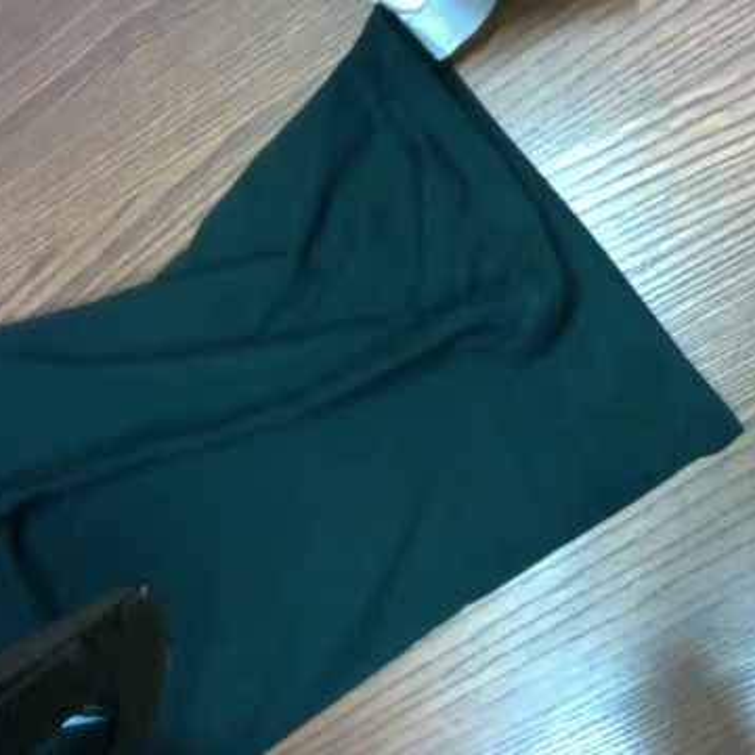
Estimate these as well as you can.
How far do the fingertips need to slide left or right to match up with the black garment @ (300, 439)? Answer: I'd say 109 mm to the left.
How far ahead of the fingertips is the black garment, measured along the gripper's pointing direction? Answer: 278 mm in the pointing direction.
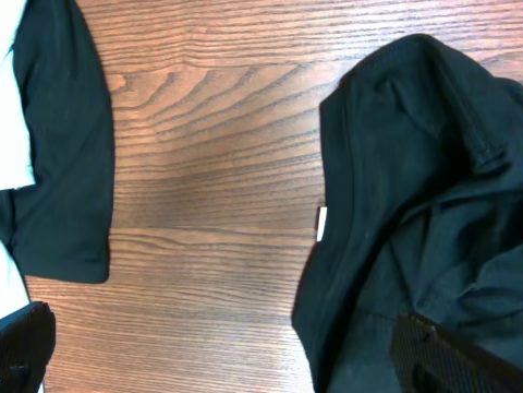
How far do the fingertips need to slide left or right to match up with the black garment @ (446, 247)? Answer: I'd say 145 mm to the right.
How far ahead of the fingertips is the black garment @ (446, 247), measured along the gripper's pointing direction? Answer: 122 mm in the pointing direction.
